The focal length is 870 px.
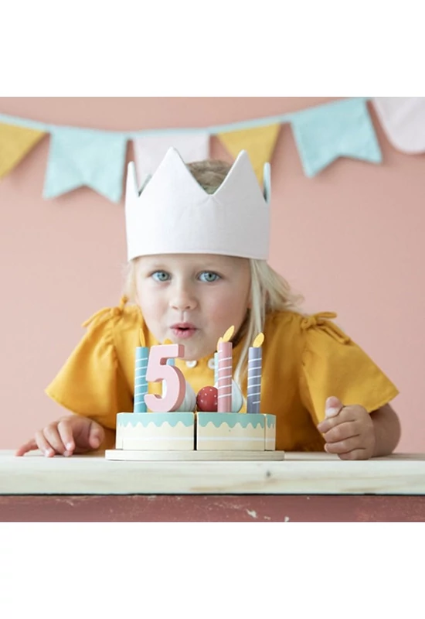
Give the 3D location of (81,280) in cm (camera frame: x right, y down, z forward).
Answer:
(-35, -8, 229)

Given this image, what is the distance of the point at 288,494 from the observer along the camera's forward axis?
77cm

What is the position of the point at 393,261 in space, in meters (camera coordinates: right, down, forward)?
(0.47, -0.13, 2.25)

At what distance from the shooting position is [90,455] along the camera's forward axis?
3.75 feet

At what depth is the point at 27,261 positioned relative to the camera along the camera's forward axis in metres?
2.29

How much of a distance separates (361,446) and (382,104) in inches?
55.3

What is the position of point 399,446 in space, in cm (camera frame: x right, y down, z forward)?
(48, 35, 223)

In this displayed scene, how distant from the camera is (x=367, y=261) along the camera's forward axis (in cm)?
225

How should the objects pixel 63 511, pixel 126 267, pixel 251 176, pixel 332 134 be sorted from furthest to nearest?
1. pixel 332 134
2. pixel 126 267
3. pixel 251 176
4. pixel 63 511

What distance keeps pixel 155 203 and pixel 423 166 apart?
3.96 ft

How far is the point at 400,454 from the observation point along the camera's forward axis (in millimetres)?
1279

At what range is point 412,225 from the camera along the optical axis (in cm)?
225

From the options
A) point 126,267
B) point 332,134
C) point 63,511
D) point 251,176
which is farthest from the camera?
point 332,134

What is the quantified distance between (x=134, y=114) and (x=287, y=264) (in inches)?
22.5

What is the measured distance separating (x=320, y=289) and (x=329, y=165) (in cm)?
32

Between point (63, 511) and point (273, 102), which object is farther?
point (273, 102)

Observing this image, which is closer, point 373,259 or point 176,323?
point 176,323

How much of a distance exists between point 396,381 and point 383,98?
0.73m

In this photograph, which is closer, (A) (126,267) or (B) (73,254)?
(A) (126,267)

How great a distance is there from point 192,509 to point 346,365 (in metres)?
0.60

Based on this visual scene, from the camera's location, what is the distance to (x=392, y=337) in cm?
224

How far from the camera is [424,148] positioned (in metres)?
2.22

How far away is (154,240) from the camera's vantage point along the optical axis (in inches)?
48.4
